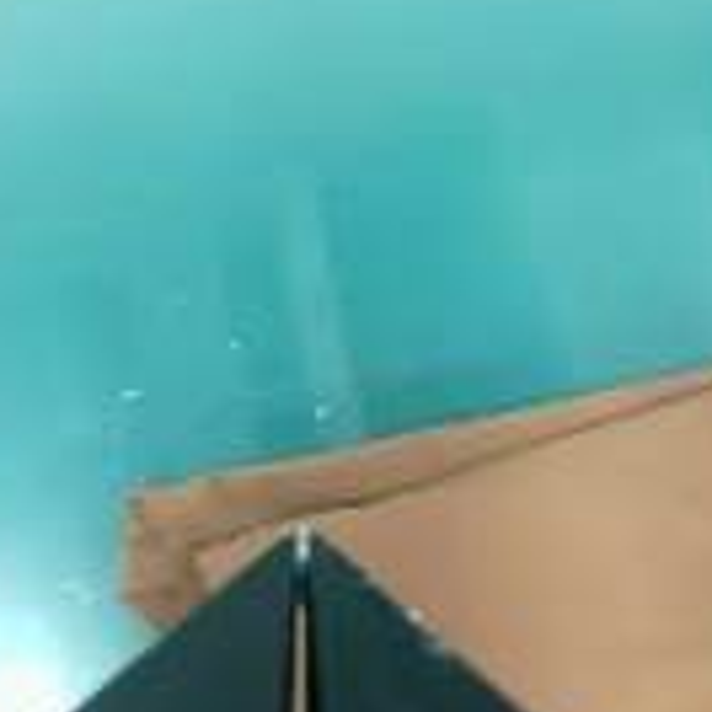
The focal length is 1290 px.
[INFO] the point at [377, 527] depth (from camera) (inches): 19.2
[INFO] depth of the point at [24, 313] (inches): 20.5
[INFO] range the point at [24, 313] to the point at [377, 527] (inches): 6.6
